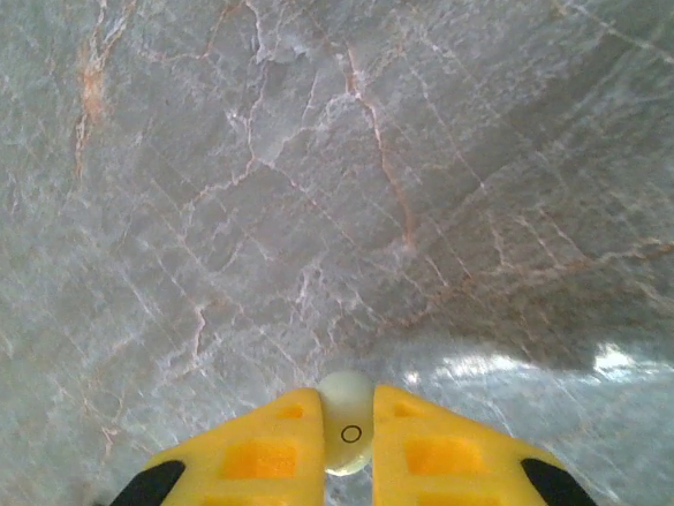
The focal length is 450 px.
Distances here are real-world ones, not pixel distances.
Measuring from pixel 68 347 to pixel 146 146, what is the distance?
4.45 inches

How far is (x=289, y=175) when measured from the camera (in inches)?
4.28

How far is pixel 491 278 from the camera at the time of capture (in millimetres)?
94

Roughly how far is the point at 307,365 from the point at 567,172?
3.34 inches

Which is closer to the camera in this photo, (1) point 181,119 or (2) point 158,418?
(1) point 181,119

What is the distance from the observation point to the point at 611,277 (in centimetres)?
8.3

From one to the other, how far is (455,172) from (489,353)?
0.136ft

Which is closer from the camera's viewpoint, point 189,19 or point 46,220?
point 189,19

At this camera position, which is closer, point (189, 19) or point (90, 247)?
point (189, 19)

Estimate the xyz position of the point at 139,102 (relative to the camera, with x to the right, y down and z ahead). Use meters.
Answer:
(-0.054, -0.041, 0.123)

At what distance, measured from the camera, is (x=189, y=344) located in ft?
0.499

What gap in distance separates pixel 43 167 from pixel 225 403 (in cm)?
10.2

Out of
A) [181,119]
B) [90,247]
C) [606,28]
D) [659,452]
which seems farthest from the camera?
[90,247]

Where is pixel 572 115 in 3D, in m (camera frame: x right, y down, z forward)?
(0.041, -0.024, 0.076)

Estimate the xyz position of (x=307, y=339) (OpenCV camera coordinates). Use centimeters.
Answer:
(-0.8, 2.4, 12.6)

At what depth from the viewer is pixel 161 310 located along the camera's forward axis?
0.153m

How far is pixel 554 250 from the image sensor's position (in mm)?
86

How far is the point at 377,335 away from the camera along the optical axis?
0.114 metres

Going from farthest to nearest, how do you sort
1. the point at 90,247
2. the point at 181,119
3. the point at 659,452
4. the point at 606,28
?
the point at 90,247, the point at 181,119, the point at 659,452, the point at 606,28

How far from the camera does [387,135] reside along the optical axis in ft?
0.306

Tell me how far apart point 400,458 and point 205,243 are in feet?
0.287

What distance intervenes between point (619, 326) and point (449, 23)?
0.066 m

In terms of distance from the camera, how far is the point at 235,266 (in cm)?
12.9
